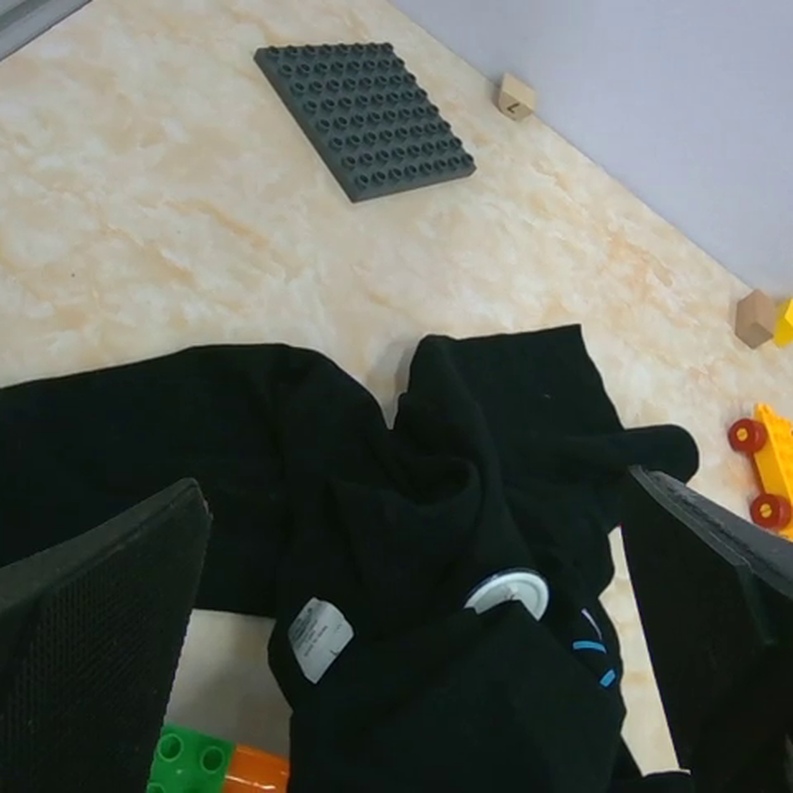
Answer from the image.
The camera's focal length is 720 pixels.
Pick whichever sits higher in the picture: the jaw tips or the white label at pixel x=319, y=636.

the jaw tips

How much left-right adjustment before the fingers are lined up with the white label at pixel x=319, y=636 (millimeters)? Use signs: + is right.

-44

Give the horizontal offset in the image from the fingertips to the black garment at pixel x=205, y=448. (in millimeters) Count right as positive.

-103

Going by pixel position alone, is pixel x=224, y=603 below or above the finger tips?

below

